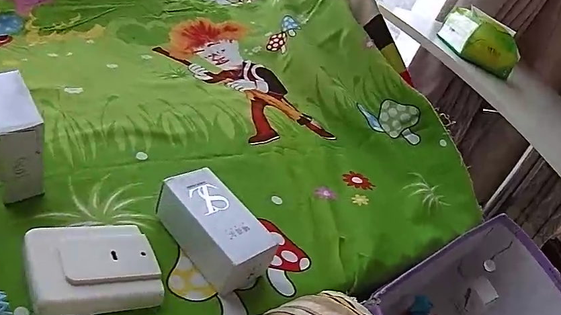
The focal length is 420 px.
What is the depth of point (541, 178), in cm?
119.4
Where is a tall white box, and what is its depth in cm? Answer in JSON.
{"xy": [12, 142], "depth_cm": 25.1}
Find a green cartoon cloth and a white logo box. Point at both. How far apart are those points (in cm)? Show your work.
Green cartoon cloth: pixel (127, 93), depth: about 42.4 cm
White logo box: pixel (214, 238), depth: about 26.6 cm
Difference in the image plane: about 17.2 cm
Depth difference = 42.4 - 26.6 = 15.8 cm
Total distance = sqrt(difference in the image plane^2 + depth difference^2) = sqrt(17.2^2 + 15.8^2) = 23.4 cm
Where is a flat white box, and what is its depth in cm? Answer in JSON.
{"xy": [94, 271], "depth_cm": 24.0}
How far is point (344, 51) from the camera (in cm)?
51.2
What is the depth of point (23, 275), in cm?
25.0
